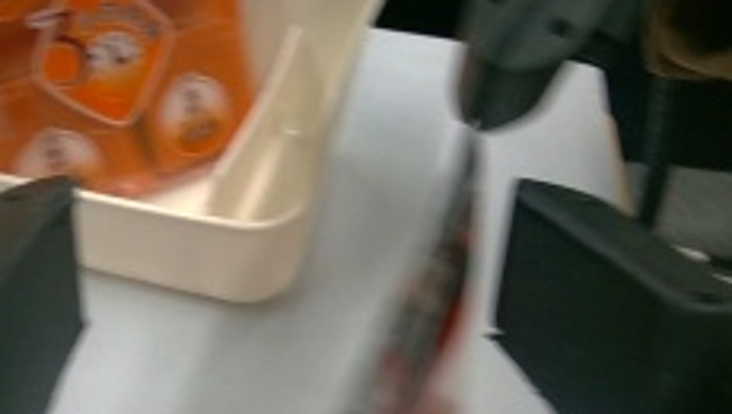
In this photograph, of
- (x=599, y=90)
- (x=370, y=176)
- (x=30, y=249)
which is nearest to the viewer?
(x=30, y=249)

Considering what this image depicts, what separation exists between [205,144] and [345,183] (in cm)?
7.4

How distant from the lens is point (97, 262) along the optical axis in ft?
0.86

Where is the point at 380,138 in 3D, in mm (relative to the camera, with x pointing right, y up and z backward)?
(6, 36, -379)

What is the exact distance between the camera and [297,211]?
0.24 metres

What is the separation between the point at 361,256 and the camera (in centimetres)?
30.9

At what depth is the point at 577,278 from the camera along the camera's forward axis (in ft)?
0.31

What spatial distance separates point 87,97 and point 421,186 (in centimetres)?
16.6

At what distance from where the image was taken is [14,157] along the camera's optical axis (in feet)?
0.82

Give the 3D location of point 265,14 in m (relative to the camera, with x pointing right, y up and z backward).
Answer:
(-0.048, 0.089, -0.325)

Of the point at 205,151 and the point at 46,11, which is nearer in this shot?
the point at 46,11

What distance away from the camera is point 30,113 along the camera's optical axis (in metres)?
0.25

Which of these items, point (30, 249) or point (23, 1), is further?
point (23, 1)

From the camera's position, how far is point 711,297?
8.1 centimetres

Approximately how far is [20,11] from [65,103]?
3.7 centimetres

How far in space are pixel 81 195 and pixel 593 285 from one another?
19.2cm

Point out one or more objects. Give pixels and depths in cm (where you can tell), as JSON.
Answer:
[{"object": "tray", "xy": [272, 237], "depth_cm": 23.8}, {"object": "packet", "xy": [396, 402]}]

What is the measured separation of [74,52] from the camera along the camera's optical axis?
0.26m
